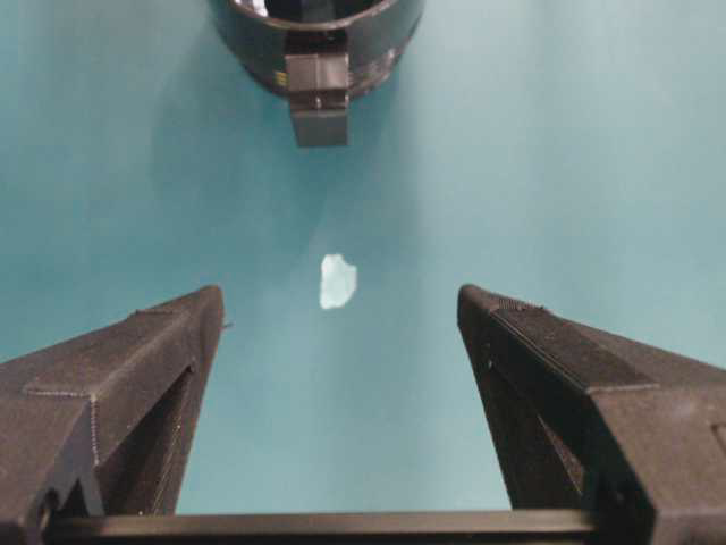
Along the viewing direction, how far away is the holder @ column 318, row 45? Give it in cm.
Close to 18.8 cm.
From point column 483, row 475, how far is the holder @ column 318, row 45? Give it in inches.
Roughly 5.7 in.
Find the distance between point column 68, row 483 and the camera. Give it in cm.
Around 8.6 cm.
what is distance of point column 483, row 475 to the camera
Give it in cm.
I'd say 23.5 cm.
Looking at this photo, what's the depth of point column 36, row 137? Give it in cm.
It's roughly 24.6 cm from the lens.
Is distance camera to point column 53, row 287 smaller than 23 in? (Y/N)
Y
